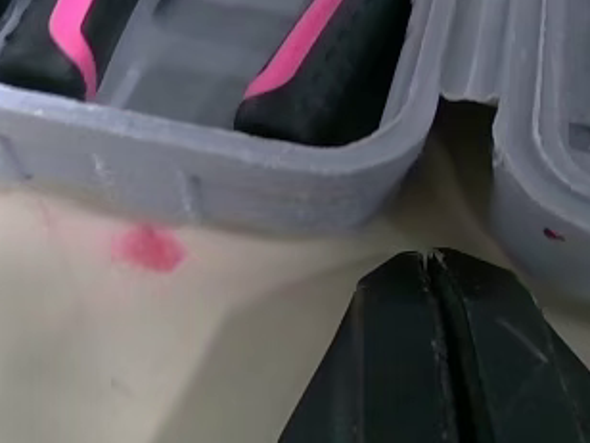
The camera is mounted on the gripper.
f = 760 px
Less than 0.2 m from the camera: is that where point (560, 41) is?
yes
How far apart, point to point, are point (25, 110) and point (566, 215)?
about 0.064 m
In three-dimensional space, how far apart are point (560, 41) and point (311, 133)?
about 0.036 m
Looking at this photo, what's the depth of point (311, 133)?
about 0.095 m
